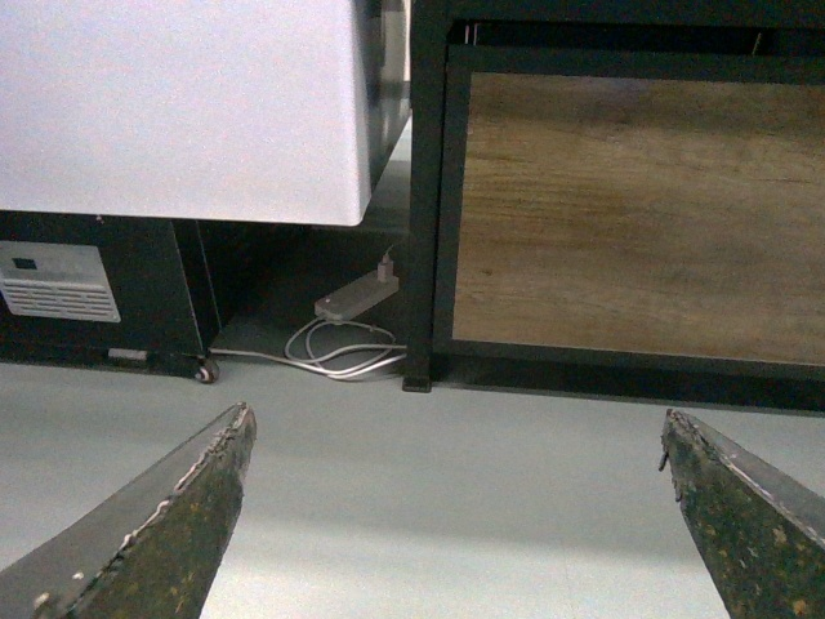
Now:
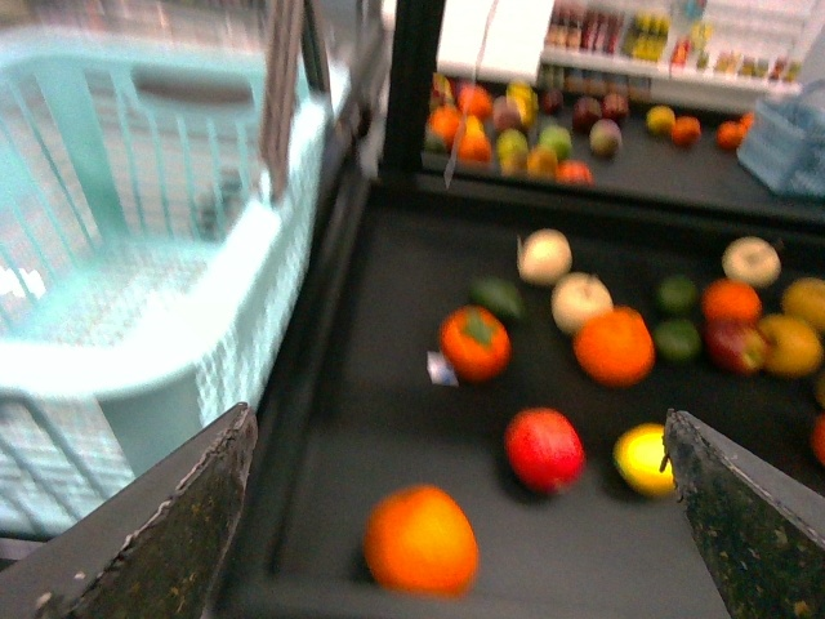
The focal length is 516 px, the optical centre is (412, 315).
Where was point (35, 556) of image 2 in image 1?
on the gripper
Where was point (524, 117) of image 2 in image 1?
hidden
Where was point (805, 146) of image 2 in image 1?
out of view
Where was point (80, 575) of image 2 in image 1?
on the gripper
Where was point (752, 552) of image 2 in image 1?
on the gripper
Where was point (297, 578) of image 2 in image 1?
out of view
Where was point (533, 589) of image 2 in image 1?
out of view
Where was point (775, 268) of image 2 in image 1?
out of view
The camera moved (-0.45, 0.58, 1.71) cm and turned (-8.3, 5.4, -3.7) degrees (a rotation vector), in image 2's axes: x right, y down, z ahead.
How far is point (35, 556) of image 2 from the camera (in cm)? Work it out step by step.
Same point in image 1: it moves with the camera, so can't triangulate
Depth ≈ 6.2 cm
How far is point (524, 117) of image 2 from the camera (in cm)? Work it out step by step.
Same point in image 1: hidden, so can't triangulate
Depth ≈ 140.5 cm
